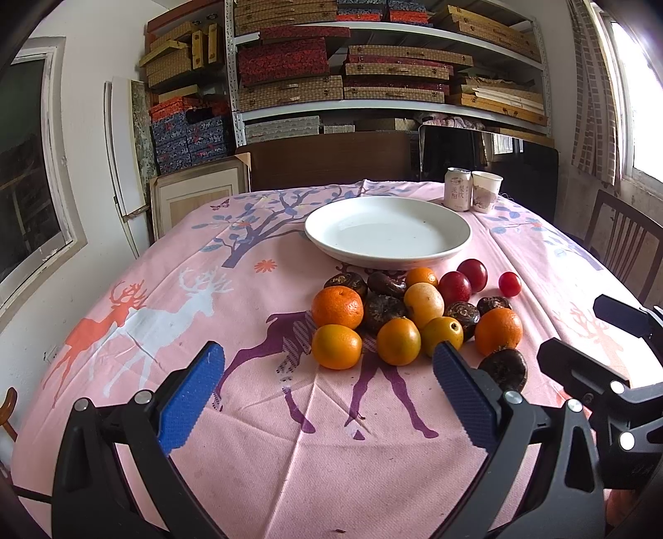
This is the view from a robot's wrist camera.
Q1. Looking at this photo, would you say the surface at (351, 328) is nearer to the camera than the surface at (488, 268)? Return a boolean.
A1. true

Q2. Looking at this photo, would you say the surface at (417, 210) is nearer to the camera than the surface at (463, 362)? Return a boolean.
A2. false

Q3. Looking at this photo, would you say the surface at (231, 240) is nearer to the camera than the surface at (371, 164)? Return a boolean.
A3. true

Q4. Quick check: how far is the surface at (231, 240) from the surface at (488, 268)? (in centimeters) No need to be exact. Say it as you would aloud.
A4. forty-two centimetres

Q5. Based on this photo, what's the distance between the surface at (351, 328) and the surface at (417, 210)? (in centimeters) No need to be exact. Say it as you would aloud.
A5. thirty-two centimetres

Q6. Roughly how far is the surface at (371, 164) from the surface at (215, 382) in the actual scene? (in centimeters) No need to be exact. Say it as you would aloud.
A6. one hundred twenty-five centimetres

